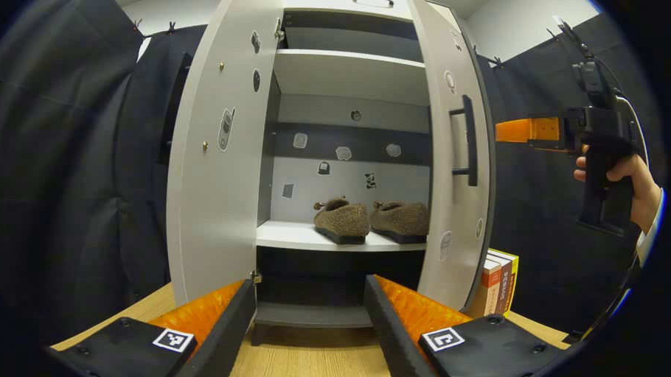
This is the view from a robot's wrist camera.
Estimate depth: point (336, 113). Approximately 739 mm
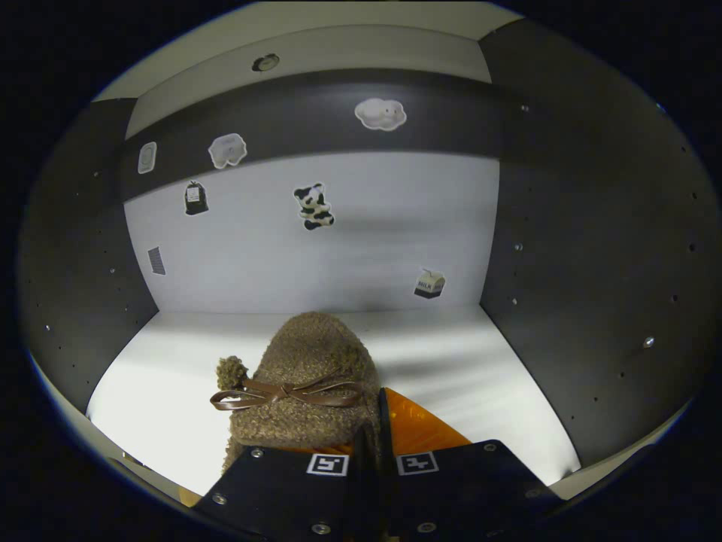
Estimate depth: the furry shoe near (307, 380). Approximately 106 mm
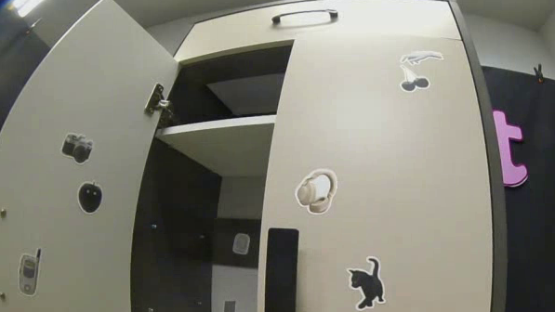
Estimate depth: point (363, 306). Approximately 235 mm
